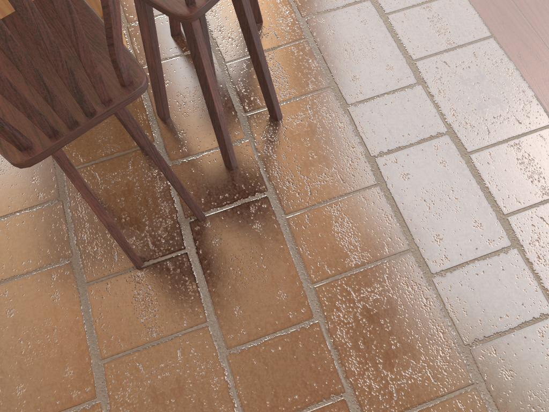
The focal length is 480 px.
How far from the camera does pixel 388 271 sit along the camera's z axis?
1816 mm

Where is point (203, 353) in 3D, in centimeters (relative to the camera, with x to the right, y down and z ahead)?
(-26, 53, 172)

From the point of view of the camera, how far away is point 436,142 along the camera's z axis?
6.64 feet

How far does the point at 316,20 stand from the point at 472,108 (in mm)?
849

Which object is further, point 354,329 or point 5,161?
point 5,161

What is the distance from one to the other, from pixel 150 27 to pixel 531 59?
170cm

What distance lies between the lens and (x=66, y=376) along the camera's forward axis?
171 centimetres

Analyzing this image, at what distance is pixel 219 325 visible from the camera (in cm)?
176

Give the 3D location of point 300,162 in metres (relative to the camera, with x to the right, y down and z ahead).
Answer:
(0.11, -0.18, 2.01)

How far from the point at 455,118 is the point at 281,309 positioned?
3.67 feet

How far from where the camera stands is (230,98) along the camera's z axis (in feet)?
7.04

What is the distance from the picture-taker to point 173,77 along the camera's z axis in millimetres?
2202

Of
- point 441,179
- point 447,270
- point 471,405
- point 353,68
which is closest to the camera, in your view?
point 471,405

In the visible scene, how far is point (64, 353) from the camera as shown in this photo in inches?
68.4

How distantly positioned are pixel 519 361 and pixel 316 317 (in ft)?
2.38

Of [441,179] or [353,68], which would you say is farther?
[353,68]

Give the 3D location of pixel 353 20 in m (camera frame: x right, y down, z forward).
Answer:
(0.38, -0.90, 2.30)

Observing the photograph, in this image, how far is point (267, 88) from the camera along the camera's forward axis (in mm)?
1887

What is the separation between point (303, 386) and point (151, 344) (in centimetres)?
57

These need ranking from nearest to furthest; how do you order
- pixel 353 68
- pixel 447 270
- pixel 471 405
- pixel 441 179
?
pixel 471 405 < pixel 447 270 < pixel 441 179 < pixel 353 68

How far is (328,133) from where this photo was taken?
6.76 ft

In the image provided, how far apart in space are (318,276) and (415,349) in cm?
43
